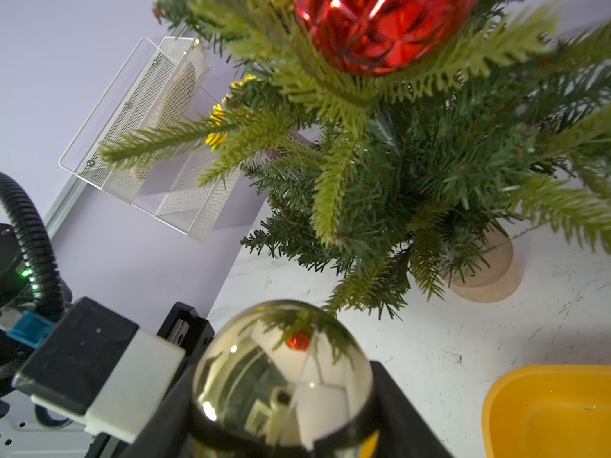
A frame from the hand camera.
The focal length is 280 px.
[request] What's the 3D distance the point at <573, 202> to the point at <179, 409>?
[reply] approximately 6.8in
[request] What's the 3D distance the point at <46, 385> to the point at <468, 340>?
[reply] approximately 14.7in
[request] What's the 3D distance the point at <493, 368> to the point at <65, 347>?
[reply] approximately 14.5in
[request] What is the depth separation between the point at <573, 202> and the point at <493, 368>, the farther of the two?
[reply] approximately 6.9in
